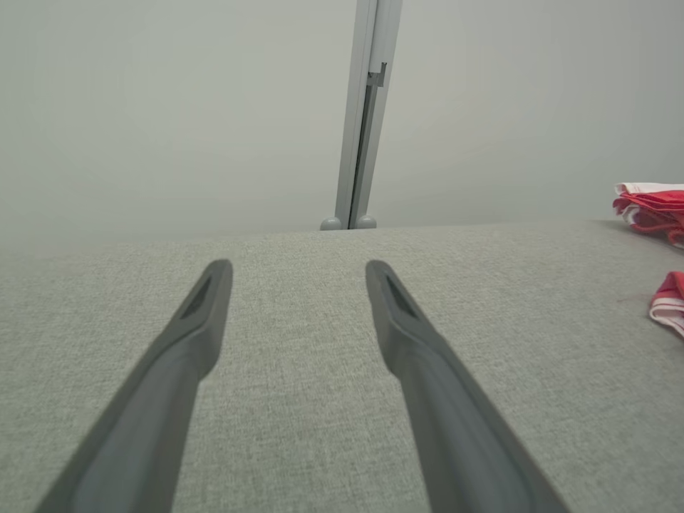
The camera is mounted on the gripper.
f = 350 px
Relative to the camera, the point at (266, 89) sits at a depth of 0.514 m.
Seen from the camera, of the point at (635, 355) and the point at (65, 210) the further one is the point at (65, 210).
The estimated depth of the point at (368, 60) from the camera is 0.539 m.
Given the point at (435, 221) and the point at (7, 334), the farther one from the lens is the point at (435, 221).
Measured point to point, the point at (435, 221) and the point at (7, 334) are 0.686 m apart.
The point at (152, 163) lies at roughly 0.523 m from the camera.
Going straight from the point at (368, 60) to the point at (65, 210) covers 0.548 m.
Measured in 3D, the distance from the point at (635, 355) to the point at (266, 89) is 0.521 m.
